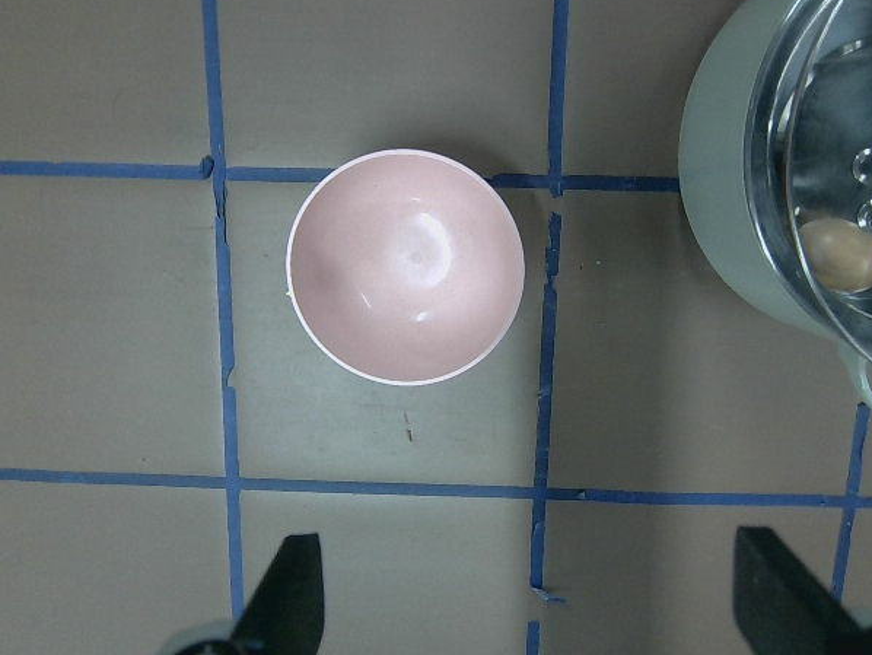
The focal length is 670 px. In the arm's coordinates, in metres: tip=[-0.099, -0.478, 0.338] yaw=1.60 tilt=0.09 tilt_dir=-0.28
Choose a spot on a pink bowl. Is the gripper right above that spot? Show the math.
Pink bowl: at (406, 261)
Spot straight below the gripper: (501, 317)
Gap right in the picture ≈ -0.066 m
Gap up in the picture ≈ 0.029 m
Picture right, in the arm's axes = (cos(yaw), sin(yaw)) = (cos(1.60), sin(1.60)) = (-0.029, 1.000)
Picture up, in the arm's axes = (-sin(yaw), cos(yaw)) = (-1.000, -0.029)
Move = gap right · picture right + gap up · picture up = -0.066 · (-0.029, 1.000) + 0.029 · (-1.000, -0.029) = (-0.027, -0.067) m
New position = tip + move = (-0.099, -0.478) + (-0.027, -0.067) = (-0.126, -0.545) m
Distance to move = √((-0.027)² + (-0.067)²) = 0.072 m
Lined up (within 0.02 m)? 0.072 ≥ 0.02, so no
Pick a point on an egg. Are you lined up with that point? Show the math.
Egg: at (847, 261)
Spot straight below the gripper: (501, 317)
Gap right in the picture ≈ 0.214 m
Gap up in the picture ≈ 0.035 m
Picture right, in the arm's axes = (cos(yaw), sin(yaw)) = (cos(1.60), sin(1.60)) = (-0.029, 1.000)
Picture up, in the arm's axes = (-sin(yaw), cos(yaw)) = (-1.000, -0.029)
Move = gap right · picture right + gap up · picture up = 0.214 · (-0.029, 1.000) + 0.035 · (-1.000, -0.029) = (-0.041, 0.213) m
New position = tip + move = (-0.099, -0.478) + (-0.041, 0.213) = (-0.140, -0.265) m
Distance to move = √((-0.041)² + 0.213²) = 0.217 m
Lined up (within 0.02 m)? 0.217 ≥ 0.02, so no
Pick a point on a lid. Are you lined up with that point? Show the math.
Lid: at (856, 121)
Spot straight below the gripper: (501, 317)
Gap right in the picture ≈ 0.225 m
Gap up in the picture ≈ 0.120 m
Picture right, in the arm's axes = (cos(yaw), sin(yaw)) = (cos(1.60), sin(1.60)) = (-0.029, 1.000)
Picture up, in the arm's axes = (-sin(yaw), cos(yaw)) = (-1.000, -0.029)
Move = gap right · picture right + gap up · picture up = 0.225 · (-0.029, 1.000) + 0.120 · (-1.000, -0.029) = (-0.127, 0.222) m
New position = tip + move = (-0.099, -0.478) + (-0.127, 0.222) = (-0.226, -0.256) m
Distance to move = √((-0.127)² + 0.222²) = 0.256 m
Lined up (within 0.02 m)? 0.256 ≥ 0.02, so no
